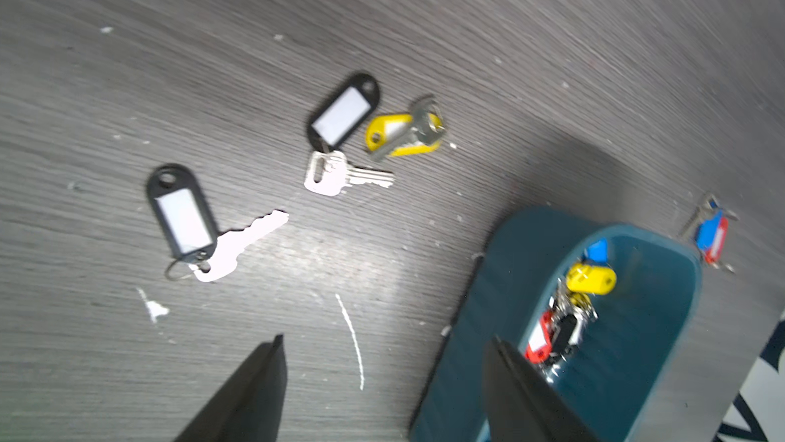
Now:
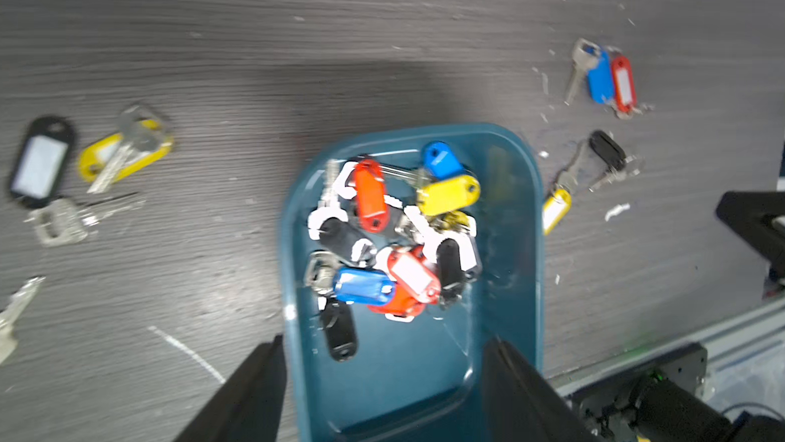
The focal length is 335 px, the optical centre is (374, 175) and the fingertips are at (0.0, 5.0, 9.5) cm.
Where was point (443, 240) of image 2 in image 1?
[568, 314]
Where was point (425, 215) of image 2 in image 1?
[569, 288]
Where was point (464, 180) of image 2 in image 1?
[606, 272]
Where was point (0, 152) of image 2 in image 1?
[317, 86]
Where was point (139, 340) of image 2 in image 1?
[322, 303]
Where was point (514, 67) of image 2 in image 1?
[665, 194]
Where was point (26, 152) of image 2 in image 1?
[339, 97]
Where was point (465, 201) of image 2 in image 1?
[598, 289]
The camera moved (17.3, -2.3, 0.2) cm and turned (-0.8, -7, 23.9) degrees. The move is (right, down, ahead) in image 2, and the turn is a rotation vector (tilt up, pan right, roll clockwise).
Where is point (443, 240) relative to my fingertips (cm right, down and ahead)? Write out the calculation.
Same point in image 1: (568, 314)
Lens distortion: small
With the camera's turn undone = (568, 314) rotated by (0.8, 7, -23.9) degrees = (669, 214)
Parallax in x = 669 - 443 = 226 px
Pixels from centre = 669 - 374 = 295 px
Depth = (focal length * move right - pixels from centre * move ahead) / parallax = (335 * 17.3 - 295 * 0.2) / 226 = (5795.5 - 59) / 226 = 5736.5 / 226 = 25.4 cm
Right of the camera: about 5.2 cm
Down from the camera: about 4.6 cm
Offset = (right, down, depth) - fingertips = (5.2, 4.6, 25.4) - (0.0, 5.0, 9.5) = (5.2, -0.4, 15.9) cm
Is that point where the fingertips would close? no
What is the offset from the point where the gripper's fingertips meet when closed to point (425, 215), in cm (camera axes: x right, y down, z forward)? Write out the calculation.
Same point in image 1: (569, 288)
Lens distortion: small
With the camera's turn undone = (569, 288) rotated by (0.8, 7, -23.9) degrees = (659, 188)
Parallax in x = 659 - 425 = 234 px
Pixels from centre = 659 - 374 = 285 px
Depth = (focal length * move right - pixels from centre * move ahead) / parallax = (335 * 17.3 - 285 * 0.2) / 234 = (5795.5 - 57) / 234 = 5738.5 / 234 = 24.5 cm
Right of the camera = (x - centre x) * depth / focal length = (425 - 374) * 24.5 / 335 = 3.7 cm
Down from the camera = (y - centre y) * depth / focal length = (215 - 175) * 24.5 / 335 = 2.9 cm
Offset = (right, down, depth) - fingertips = (3.7, 2.9, 24.5) - (0.0, 5.0, 9.5) = (3.7, -2.1, 15.0) cm
Is that point where the fingertips would close? no
